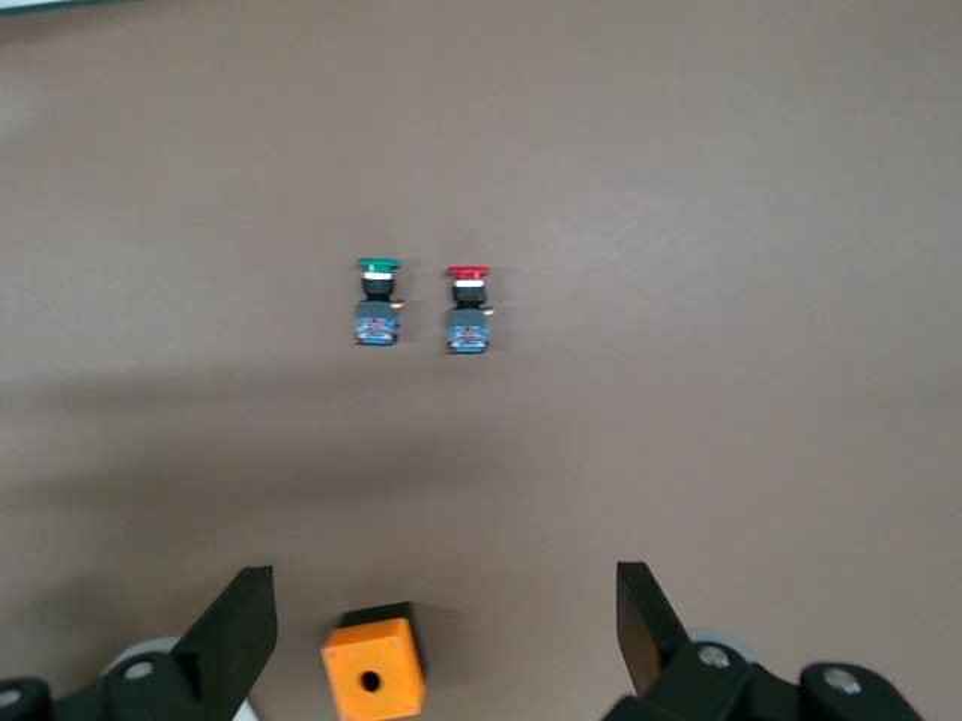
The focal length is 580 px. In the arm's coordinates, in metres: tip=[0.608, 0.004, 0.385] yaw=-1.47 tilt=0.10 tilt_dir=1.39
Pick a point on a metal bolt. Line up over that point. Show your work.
Metal bolt: pixel (839, 679)
Where the gripper would land: (507, 388)
Offset right in the picture: about 0.075 m
Offset up in the picture: about 0.014 m, ignoring height (the point only appears below the landing spot because of the viewpoint)
Picture right, in the arm's axes = (cos(yaw), sin(yaw)) = (cos(-1.47), sin(-1.47)) = (0.101, -0.995)
Picture up, in the arm's axes = (-sin(yaw), cos(yaw)) = (0.995, 0.101)
Move = offset right * picture right + offset up * picture up = 0.075 * (0.101, -0.995) + 0.014 * (0.995, 0.101) = (0.022, -0.073) m
Goal = tip + move = (0.608, 0.004) + (0.022, -0.073) = (0.630, -0.069) m
Distance to move = sqrt(0.022^2 + (-0.073)^2) = 0.076 m
Lined up before moving (within 0.02 m)? 0.076 >= 0.02, so no
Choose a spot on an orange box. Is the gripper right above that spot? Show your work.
Orange box: pixel (372, 664)
Where the gripper would land: (507, 388)
Offset right in the picture: about -0.122 m
Offset up in the picture: about -0.247 m
Picture right, in the arm's axes = (cos(yaw), sin(yaw)) = (cos(-1.47), sin(-1.47)) = (0.101, -0.995)
Picture up, in the arm's axes = (-sin(yaw), cos(yaw)) = (0.995, 0.101)
Move = offset right * picture right + offset up * picture up = -0.122 * (0.101, -0.995) + (-0.247) * (0.995, 0.101) = (-0.258, 0.096) m
Goal = tip + move = (0.608, 0.004) + (-0.258, 0.096) = (0.350, 0.100) m
Distance to move = sqrt((-0.258)^2 + 0.096^2) = 0.275 m
Lined up (within 0.02 m)? 0.275 >= 0.02, so no
